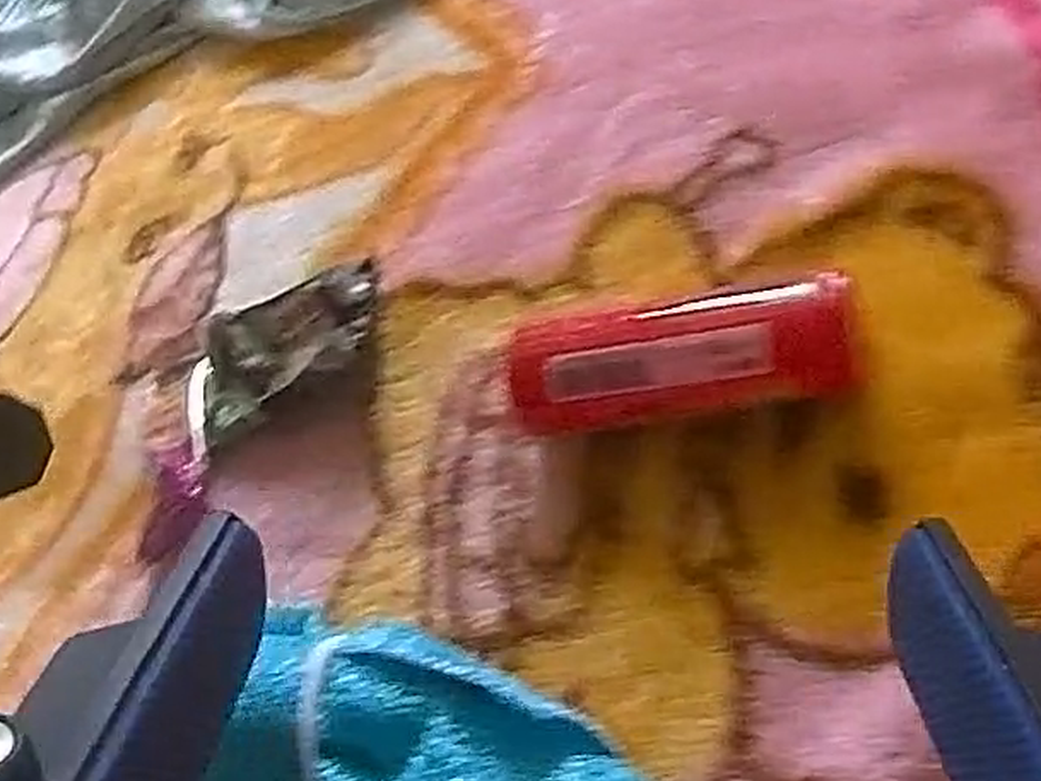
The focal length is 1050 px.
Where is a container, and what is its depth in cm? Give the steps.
Position in the image: (681, 366)
Edges: (506, 385), (857, 330)
Size in pixels = √((857 - 506)² + (385 - 330)²) = 355 px
Real size ≈ 9.0 cm
Depth = focal length · real size / size in pixels = 1050 · 9.0 / 355 = 26.6 cm
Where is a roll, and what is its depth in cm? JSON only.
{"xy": [441, 771], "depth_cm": 18.7}
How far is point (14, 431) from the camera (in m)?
0.166
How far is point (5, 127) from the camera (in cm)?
56.9
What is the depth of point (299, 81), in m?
0.467
